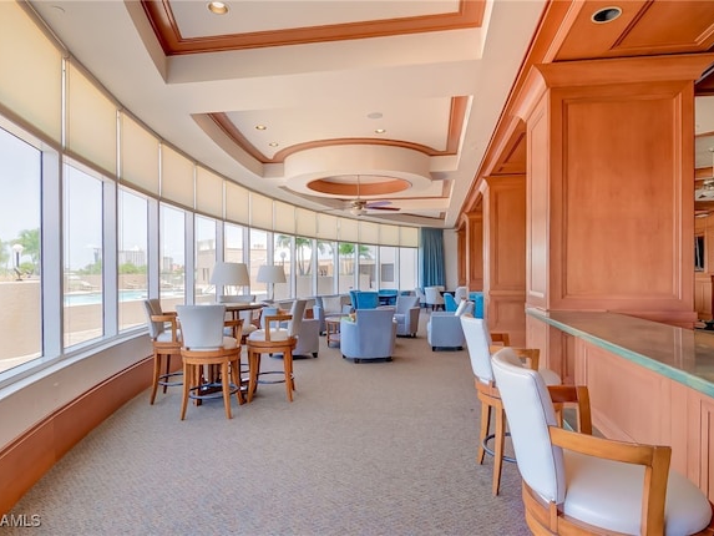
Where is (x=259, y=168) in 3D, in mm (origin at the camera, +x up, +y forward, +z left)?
(1654, 7159, 1624)

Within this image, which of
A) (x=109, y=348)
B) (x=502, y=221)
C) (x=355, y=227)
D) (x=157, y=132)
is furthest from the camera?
(x=355, y=227)

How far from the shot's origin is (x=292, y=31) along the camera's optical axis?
3417mm

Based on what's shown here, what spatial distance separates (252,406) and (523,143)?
4063 millimetres

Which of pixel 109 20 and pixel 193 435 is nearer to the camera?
pixel 109 20

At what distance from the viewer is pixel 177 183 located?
5683mm

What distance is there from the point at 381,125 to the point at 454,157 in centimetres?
180

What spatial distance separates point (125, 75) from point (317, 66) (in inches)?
63.5

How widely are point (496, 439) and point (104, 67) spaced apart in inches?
156

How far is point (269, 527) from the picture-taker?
2177 millimetres

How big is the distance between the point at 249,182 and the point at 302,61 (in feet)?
14.0

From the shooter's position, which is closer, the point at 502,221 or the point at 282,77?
the point at 282,77

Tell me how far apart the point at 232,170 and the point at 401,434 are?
4.90 metres

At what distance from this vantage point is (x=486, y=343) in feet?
8.36

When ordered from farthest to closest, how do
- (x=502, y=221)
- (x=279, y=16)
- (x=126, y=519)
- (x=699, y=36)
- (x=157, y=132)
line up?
(x=502, y=221) > (x=157, y=132) > (x=279, y=16) > (x=699, y=36) > (x=126, y=519)

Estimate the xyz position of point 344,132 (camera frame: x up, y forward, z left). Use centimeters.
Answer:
(186, 591, 17)

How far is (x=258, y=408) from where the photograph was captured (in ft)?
13.5

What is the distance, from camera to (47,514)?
2.29 meters

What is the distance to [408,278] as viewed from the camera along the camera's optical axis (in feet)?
49.7

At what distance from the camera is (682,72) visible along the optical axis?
291cm

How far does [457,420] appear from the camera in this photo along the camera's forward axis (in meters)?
3.76

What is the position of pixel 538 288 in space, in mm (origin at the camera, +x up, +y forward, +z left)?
(-161, 3388, -1427)
